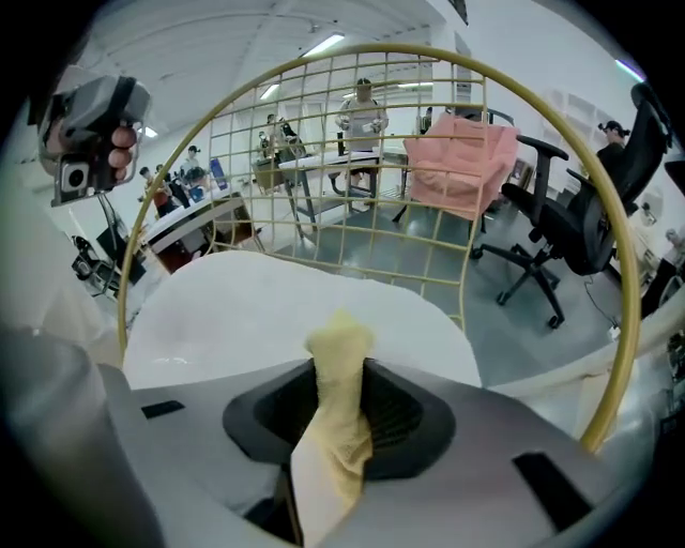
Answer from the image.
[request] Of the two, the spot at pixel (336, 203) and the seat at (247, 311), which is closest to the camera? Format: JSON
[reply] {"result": "seat at (247, 311)"}
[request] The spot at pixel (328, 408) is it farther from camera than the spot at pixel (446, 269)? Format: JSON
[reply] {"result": false}
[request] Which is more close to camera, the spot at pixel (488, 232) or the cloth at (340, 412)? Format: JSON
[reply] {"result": "cloth at (340, 412)"}
